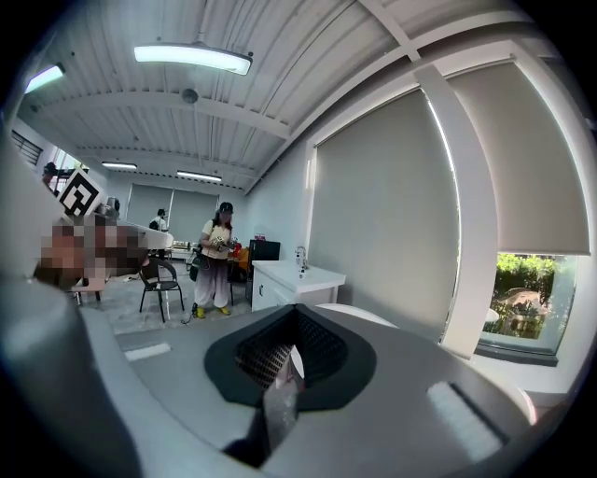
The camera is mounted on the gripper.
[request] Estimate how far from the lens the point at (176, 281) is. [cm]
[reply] 148.2
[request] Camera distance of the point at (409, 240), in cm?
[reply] 85.6
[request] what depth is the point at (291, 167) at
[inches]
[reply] 87.9
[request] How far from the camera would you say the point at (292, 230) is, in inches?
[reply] 78.9
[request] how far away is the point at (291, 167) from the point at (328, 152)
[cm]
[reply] 76.4
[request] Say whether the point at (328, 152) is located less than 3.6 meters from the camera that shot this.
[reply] yes
